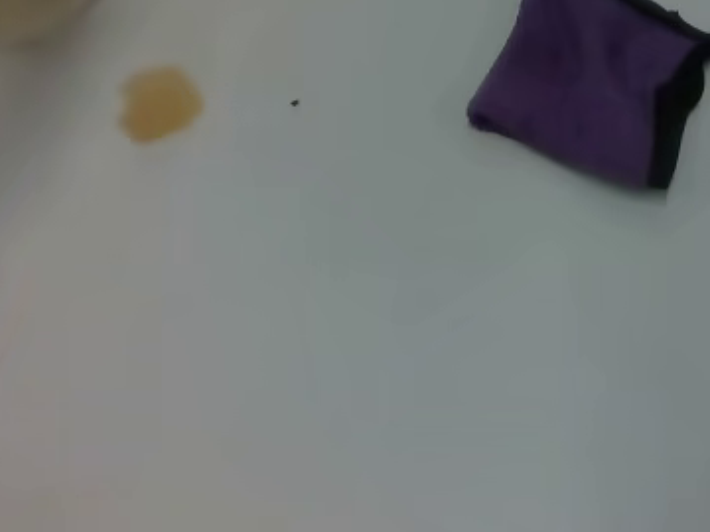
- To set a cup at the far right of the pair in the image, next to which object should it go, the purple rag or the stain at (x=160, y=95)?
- The purple rag.
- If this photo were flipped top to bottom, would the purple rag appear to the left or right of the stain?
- Right.
